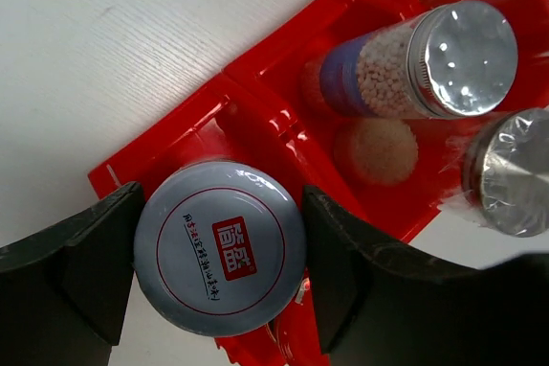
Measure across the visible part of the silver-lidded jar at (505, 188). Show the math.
True size ≈ 6.0 cm
Opposite edges: (505, 118), (505, 233)
Size in the image = 233 - 118 = 115 px
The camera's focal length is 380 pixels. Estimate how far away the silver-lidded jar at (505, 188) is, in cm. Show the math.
Depth = focal length · true size / size in the image = 380 · 6.0 / 115 = 19.8 cm
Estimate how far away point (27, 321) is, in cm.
6.7
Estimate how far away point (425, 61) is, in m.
0.180
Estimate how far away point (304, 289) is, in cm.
17.8
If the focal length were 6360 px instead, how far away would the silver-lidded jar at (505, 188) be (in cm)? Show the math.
Depth = focal length · true size / size in the image = 6360 · 6.0 / 115 = 331.8 cm
